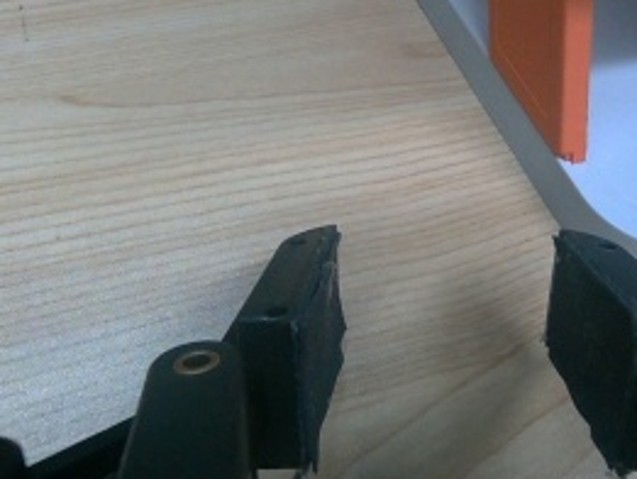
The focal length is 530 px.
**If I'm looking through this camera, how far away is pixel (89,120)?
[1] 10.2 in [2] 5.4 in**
[2]

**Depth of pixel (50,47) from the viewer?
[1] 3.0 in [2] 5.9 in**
[2]

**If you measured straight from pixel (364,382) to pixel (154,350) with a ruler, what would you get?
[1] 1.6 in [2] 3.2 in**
[1]

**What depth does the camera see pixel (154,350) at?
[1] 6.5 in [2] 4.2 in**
[2]

